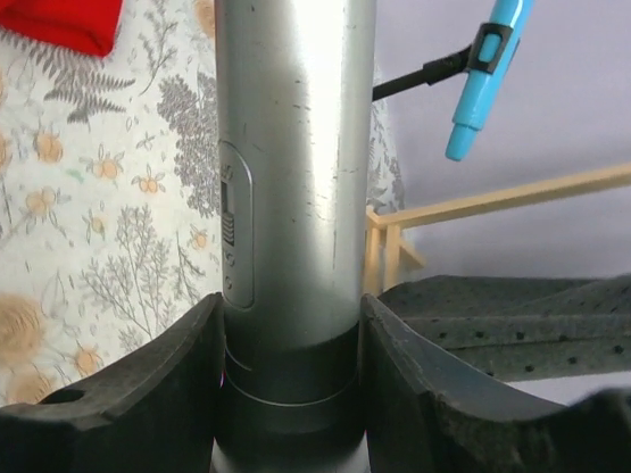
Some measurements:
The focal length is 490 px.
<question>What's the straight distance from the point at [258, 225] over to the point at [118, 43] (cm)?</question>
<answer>Roughly 32.5 centimetres.</answer>
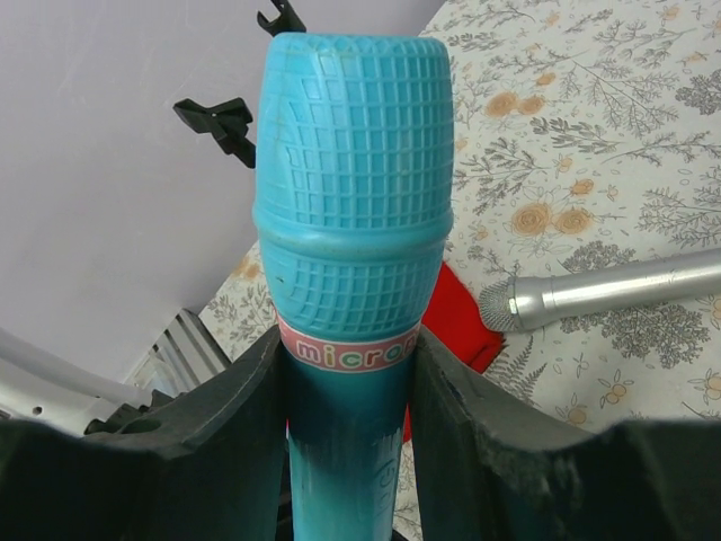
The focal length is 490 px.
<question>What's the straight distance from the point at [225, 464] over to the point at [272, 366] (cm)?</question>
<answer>Roughly 4.2 centimetres.</answer>
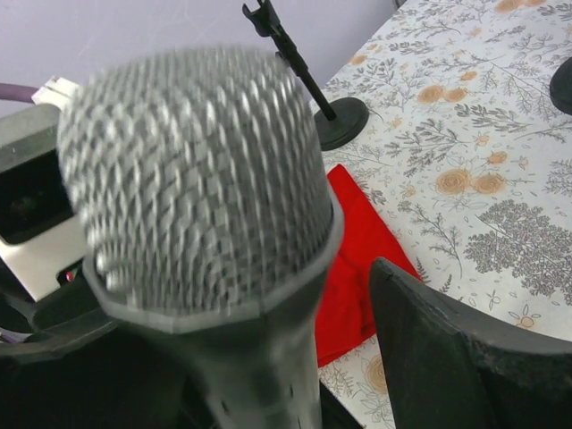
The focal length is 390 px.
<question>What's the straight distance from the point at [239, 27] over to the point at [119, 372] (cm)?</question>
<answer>Roughly 70.6 centimetres.</answer>
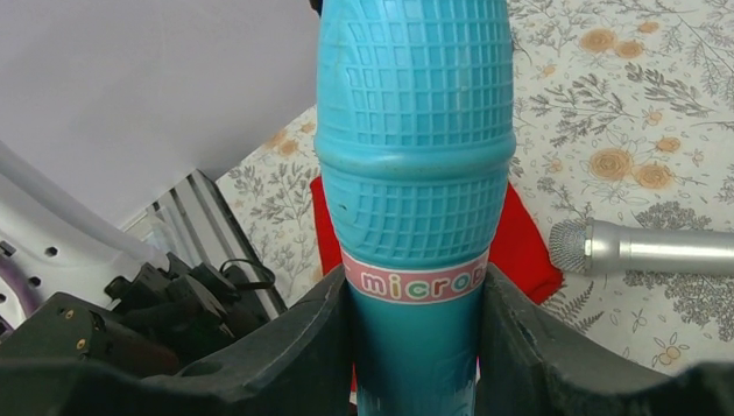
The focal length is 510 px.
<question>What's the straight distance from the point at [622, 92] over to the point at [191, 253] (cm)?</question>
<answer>Roughly 53.2 centimetres.</answer>
